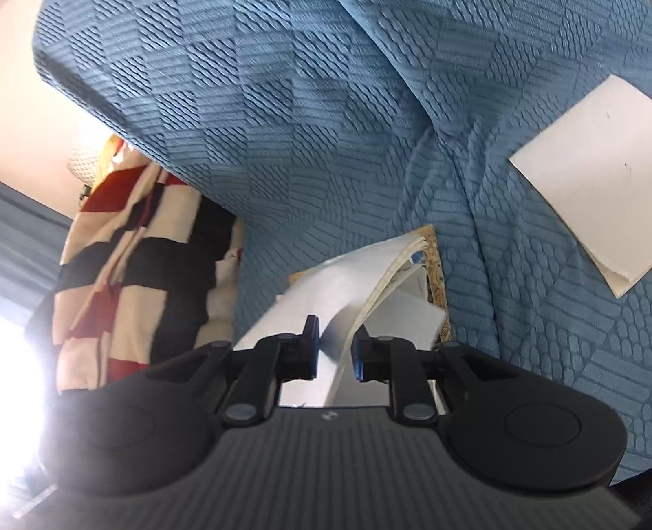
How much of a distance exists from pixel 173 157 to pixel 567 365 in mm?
493

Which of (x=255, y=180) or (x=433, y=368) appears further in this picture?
(x=255, y=180)

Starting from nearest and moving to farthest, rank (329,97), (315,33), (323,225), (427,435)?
(427,435)
(315,33)
(329,97)
(323,225)

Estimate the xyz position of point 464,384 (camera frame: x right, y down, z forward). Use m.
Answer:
(0.032, 0.031, 0.063)

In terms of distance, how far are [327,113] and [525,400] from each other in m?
0.32

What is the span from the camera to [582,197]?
0.592 ft

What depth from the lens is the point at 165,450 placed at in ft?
0.14

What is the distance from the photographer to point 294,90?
0.28 metres

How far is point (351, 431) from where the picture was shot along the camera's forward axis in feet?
0.17

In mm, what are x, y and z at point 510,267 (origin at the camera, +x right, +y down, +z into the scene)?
(148, 9, 218)

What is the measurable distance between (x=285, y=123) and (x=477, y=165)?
8.53 inches

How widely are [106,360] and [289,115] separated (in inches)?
16.88

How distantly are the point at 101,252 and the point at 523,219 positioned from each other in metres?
0.64

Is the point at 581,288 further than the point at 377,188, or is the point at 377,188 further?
the point at 377,188

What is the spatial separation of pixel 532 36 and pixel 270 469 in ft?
1.09

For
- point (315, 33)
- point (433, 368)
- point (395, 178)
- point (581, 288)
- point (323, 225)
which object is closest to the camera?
point (433, 368)

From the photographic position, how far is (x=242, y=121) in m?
0.32

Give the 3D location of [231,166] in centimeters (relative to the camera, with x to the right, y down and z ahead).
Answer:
(-13.5, -12.2, 37.9)

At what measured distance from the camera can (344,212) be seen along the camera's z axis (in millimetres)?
387

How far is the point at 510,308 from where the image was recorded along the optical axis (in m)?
0.21

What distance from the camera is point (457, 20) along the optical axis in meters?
0.18

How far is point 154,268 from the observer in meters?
0.40

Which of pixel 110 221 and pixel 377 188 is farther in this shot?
pixel 110 221
